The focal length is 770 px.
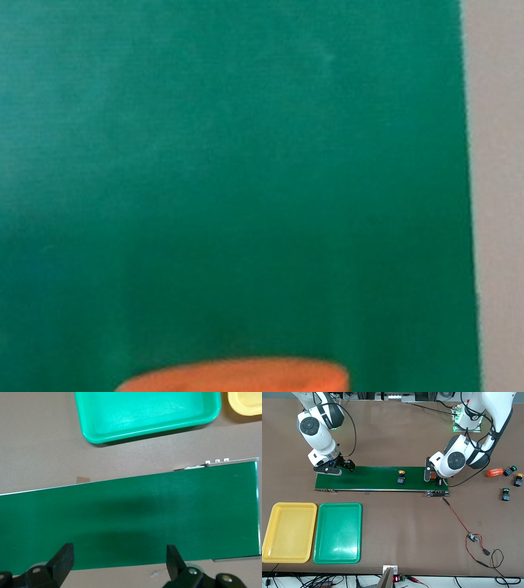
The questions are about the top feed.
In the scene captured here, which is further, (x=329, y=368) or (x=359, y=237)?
(x=359, y=237)

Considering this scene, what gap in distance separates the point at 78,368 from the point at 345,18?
0.094 metres

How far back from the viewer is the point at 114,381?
161mm

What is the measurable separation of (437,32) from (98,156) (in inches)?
3.09

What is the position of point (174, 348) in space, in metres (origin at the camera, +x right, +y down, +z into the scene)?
(-0.019, 0.033, 0.163)

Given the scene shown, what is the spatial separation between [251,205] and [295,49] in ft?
0.114

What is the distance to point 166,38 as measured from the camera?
6.51 inches

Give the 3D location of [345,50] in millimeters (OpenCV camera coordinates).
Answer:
(18, -31, 172)

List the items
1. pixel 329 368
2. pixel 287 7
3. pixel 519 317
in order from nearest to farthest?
1. pixel 329 368
2. pixel 287 7
3. pixel 519 317

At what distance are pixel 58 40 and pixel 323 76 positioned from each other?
5.5cm

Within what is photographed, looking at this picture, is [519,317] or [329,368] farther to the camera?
[519,317]

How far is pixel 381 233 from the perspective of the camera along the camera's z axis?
17.2cm

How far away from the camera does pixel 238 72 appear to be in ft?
0.551

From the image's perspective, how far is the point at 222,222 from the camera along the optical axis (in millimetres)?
166

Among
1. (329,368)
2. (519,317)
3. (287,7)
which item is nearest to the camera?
(329,368)

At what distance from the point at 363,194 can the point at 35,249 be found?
0.071 meters

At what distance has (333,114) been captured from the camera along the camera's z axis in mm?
171

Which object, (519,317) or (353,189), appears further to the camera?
(519,317)

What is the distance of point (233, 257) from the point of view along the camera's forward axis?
16.7 centimetres

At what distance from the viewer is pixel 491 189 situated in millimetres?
258

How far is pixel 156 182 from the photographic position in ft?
0.538

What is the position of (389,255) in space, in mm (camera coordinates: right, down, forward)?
(29, 14, 173)
